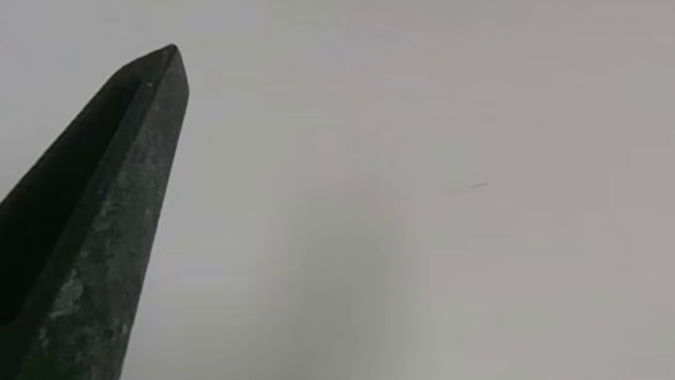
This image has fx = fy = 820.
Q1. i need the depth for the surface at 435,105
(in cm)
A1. Approx. 30 centimeters.

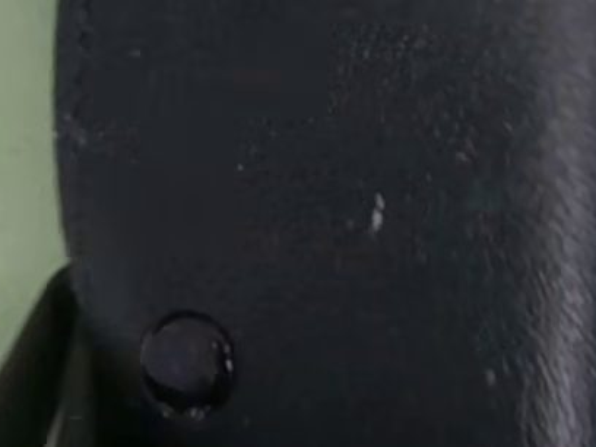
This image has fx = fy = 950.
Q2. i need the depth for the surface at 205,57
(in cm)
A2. Approx. 8 centimeters.

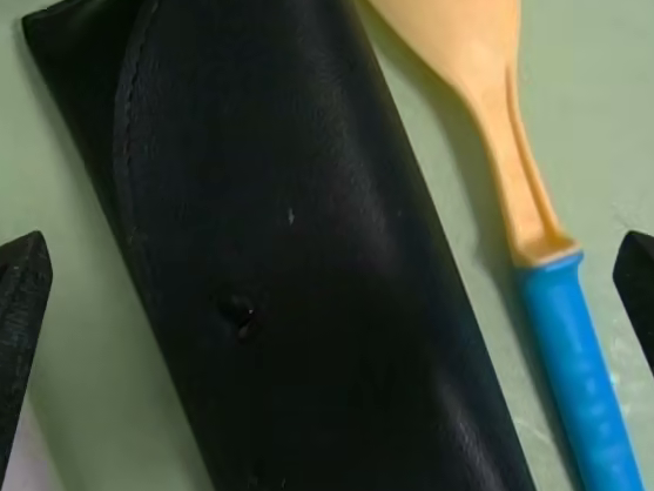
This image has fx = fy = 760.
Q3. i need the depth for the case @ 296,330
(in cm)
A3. Approx. 16 centimeters.

